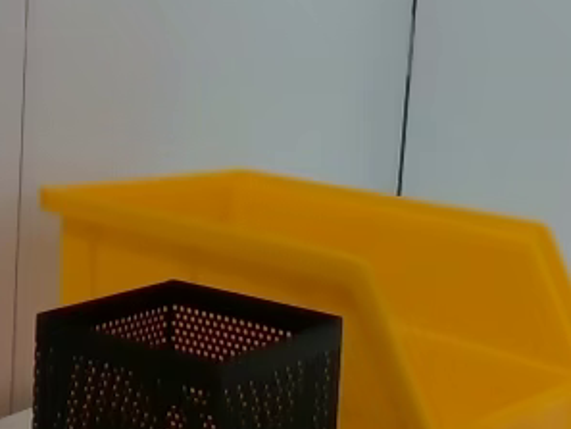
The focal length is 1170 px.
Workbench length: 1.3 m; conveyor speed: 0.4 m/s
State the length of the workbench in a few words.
1.3 m
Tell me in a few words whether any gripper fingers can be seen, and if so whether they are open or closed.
No gripper fingers visible
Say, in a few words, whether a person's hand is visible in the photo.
No, no hand visible
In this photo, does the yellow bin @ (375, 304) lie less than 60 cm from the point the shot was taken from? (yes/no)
Yes
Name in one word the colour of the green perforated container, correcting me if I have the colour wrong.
Black
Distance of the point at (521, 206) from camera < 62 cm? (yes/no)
No
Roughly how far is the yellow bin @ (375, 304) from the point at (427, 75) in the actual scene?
49.7 cm
